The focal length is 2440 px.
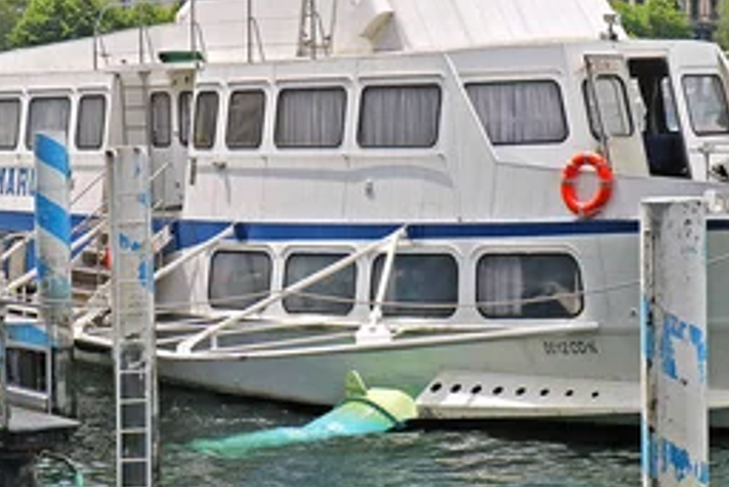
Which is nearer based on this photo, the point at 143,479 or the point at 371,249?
the point at 143,479

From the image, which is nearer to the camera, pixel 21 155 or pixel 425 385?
pixel 425 385

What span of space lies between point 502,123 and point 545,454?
3969 millimetres

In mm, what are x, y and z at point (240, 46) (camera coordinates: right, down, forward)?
(-1720, -2729, 33900)

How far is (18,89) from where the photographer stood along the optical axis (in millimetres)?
36448

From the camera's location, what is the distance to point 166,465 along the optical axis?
92.1ft

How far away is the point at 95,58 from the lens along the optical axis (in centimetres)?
3572

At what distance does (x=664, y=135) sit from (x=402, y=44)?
3808 mm

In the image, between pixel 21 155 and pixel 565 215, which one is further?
pixel 21 155

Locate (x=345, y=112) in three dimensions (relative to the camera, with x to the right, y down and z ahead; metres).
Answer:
(-0.23, -1.63, 30.49)

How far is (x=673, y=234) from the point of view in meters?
17.2

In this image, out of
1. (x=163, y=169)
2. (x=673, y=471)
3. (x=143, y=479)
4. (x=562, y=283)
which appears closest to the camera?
(x=673, y=471)

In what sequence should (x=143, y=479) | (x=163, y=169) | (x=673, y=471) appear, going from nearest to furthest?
(x=673, y=471) → (x=143, y=479) → (x=163, y=169)

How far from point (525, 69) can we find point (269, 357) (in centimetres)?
486

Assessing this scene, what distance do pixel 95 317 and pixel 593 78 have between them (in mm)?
8502

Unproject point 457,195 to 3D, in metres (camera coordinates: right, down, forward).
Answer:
(1.10, -0.58, 29.23)

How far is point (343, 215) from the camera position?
30.5m

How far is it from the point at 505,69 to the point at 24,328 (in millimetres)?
6582

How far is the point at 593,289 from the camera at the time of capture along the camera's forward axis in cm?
2815

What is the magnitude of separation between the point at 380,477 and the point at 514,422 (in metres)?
2.64

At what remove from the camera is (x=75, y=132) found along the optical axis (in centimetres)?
3521

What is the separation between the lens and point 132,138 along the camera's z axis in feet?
112

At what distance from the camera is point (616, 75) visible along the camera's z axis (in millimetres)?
29071
